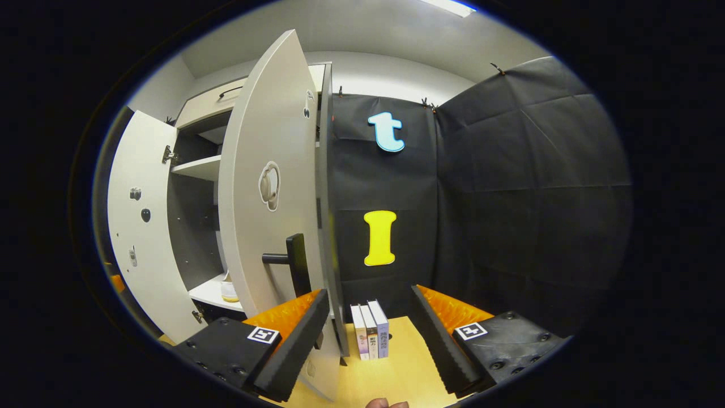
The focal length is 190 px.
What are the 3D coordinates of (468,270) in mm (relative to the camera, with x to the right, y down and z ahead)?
(531, 355, 757)

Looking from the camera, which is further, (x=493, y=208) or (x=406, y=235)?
(x=406, y=235)

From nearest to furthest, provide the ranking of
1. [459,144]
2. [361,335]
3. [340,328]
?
[340,328], [361,335], [459,144]

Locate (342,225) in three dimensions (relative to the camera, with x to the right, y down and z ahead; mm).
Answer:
(-102, 92, 872)

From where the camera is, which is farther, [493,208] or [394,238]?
[394,238]

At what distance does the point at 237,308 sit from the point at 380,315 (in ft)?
1.431

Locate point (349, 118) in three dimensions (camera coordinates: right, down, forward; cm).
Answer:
(-7.8, -55.8, 88.2)

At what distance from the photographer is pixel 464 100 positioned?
2.264 feet

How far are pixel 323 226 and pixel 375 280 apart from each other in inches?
27.74

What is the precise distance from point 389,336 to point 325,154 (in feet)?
2.791

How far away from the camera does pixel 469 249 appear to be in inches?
30.18

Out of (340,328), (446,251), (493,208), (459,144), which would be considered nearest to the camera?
(340,328)

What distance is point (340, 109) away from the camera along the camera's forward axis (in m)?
0.874

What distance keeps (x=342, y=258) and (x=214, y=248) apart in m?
0.612

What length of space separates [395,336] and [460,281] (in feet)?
1.544

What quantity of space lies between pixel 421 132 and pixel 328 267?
994mm

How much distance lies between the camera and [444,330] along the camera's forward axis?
0.070 metres

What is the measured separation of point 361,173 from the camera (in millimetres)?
891

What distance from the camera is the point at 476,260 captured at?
2.338 feet

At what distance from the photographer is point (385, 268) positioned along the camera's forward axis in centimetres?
92.2

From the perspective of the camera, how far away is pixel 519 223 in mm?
499

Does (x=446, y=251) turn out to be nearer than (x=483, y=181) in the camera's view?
No

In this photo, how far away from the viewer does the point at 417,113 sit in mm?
973
